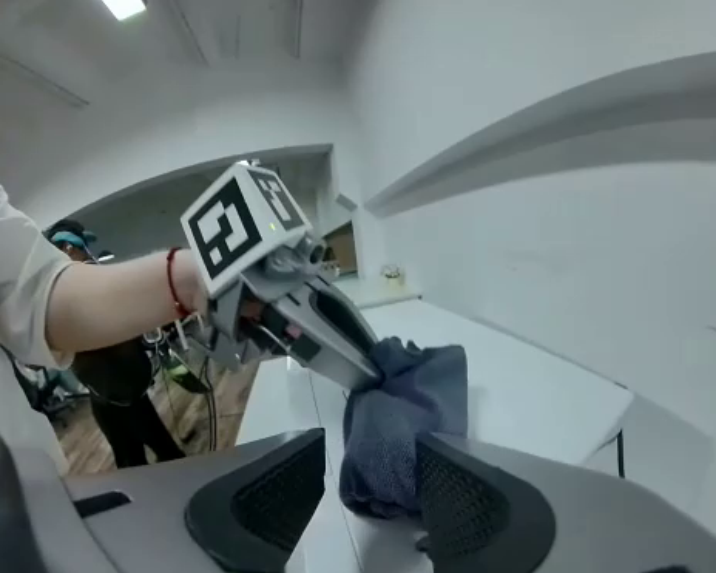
Measured in 3D, the distance from the surface at column 543, row 305 to the surface at column 451, row 161 is 75.6cm.
From the viewpoint of this photo, the surface at column 434, row 210 is 126.3cm away.
The surface at column 238, row 237 lies at roughly 13.8cm from the camera.
The estimated depth of the surface at column 426, row 115 from the camera is 90.8cm.
Of the surface at column 502, row 308 and the surface at column 451, row 161, the one with the larger depth is the surface at column 451, row 161.
The surface at column 455, row 135 lies at roughly 76.2cm from the camera.
The surface at column 543, row 305 appears at a camera distance of 65.9cm.
